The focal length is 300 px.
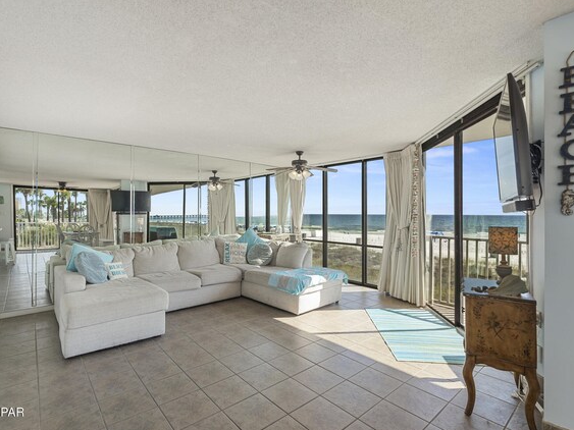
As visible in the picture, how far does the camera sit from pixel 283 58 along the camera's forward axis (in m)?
2.16

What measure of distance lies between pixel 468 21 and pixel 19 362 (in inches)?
169

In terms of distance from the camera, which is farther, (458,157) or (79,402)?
(458,157)

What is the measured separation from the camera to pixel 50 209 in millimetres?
4351

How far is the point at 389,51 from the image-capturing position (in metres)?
2.09

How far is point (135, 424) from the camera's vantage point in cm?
187

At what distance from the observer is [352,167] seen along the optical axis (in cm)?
626

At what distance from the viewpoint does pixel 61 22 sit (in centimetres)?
172

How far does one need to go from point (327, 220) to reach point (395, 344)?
3465 millimetres

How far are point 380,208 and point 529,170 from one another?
3923 mm

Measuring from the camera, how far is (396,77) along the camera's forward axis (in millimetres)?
2484

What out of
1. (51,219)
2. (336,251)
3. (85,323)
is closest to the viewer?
(85,323)

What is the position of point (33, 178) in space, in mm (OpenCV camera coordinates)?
(-3581, -509, 4114)

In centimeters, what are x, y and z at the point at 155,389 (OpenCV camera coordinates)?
(-100, 133, 225)

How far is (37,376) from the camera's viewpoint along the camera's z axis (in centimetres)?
239

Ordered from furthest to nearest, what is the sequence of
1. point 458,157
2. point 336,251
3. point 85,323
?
point 336,251
point 458,157
point 85,323

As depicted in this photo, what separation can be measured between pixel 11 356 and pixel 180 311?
5.82 feet

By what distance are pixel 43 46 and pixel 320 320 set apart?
3.75m

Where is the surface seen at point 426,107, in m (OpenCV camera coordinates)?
(1.45, -1.12, 3.19)

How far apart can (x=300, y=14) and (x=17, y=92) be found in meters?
2.70

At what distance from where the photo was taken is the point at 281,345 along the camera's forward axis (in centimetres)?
309

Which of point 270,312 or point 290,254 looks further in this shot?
point 290,254

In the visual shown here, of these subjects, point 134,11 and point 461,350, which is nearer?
point 134,11
